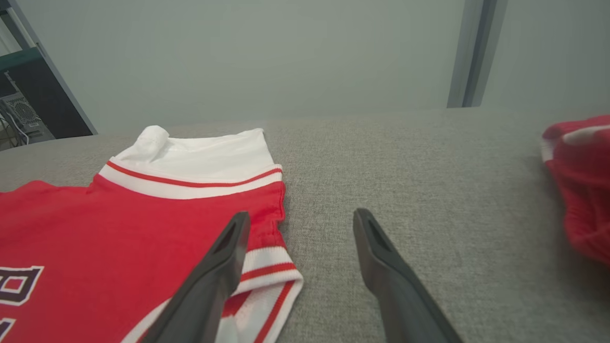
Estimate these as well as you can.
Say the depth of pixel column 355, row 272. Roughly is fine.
Pixel column 355, row 272 is at a depth of 12 cm.
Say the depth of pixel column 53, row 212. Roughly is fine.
Pixel column 53, row 212 is at a depth of 17 cm.
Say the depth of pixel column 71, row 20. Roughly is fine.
Pixel column 71, row 20 is at a depth of 55 cm.
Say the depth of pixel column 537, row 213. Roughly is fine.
Pixel column 537, row 213 is at a depth of 14 cm.
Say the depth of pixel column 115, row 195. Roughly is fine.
Pixel column 115, row 195 is at a depth of 18 cm.
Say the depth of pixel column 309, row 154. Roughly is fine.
Pixel column 309, row 154 is at a depth of 22 cm.
